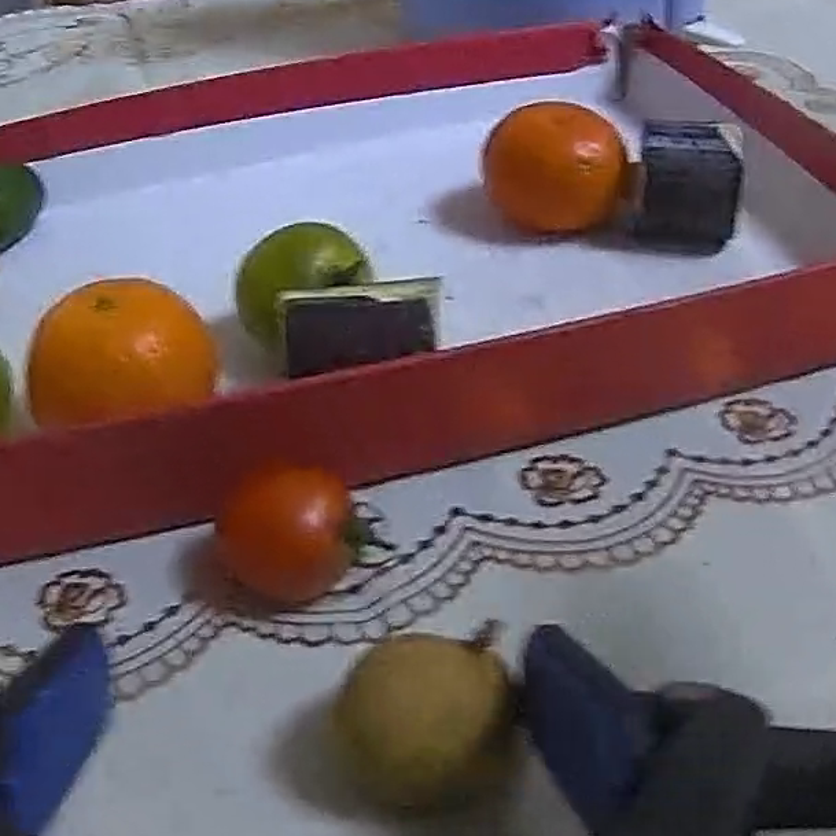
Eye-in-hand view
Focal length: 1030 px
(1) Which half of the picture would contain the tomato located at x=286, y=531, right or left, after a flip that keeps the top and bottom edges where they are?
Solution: Right.
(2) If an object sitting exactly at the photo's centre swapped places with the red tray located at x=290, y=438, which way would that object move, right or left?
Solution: Left.
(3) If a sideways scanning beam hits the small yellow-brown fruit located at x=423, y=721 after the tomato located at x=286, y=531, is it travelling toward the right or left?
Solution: Right.
